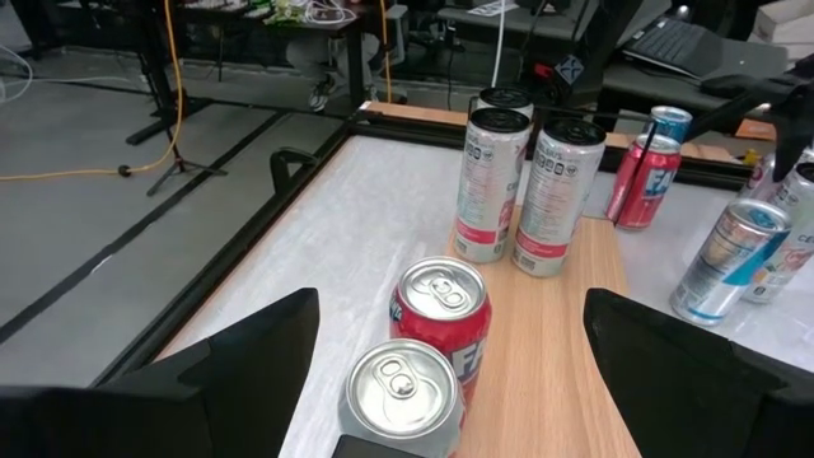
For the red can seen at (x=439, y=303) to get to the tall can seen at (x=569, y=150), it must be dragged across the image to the right.
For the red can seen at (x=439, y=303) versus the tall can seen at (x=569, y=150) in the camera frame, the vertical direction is down.
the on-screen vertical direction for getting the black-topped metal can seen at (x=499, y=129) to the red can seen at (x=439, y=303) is down
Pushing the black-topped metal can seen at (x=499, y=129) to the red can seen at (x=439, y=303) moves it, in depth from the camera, closer
